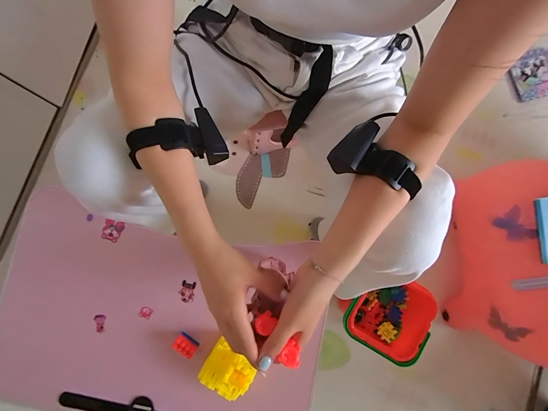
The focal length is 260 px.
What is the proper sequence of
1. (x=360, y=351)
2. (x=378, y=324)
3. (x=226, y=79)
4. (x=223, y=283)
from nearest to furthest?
1. (x=223, y=283)
2. (x=226, y=79)
3. (x=378, y=324)
4. (x=360, y=351)

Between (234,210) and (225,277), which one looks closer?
(225,277)

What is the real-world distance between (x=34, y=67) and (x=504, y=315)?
1192 mm

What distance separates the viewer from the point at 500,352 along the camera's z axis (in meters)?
0.742

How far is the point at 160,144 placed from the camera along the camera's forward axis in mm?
289

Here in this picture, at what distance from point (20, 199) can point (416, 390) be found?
1.199m

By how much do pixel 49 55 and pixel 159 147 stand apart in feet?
1.888

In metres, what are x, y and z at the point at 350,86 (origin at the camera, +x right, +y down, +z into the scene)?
(0.120, -0.186, 0.408)

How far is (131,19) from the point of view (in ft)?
0.738

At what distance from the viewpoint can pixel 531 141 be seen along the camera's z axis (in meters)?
0.917

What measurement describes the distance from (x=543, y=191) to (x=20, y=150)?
3.912 ft

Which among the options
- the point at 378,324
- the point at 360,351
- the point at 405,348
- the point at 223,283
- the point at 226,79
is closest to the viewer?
the point at 223,283

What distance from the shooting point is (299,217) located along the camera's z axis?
2.534 ft

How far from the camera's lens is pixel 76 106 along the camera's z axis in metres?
0.730

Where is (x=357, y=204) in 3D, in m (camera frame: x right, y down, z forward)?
(0.097, -0.001, 0.303)

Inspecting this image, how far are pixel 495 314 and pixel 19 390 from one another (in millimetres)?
949

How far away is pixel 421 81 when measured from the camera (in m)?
0.281

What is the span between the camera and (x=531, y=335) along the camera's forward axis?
546 millimetres

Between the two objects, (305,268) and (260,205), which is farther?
(260,205)

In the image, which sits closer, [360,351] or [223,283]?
[223,283]

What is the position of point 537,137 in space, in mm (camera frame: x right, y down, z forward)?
(918, -239, 912)

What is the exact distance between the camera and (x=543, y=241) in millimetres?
510

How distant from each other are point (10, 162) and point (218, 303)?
27.91 inches
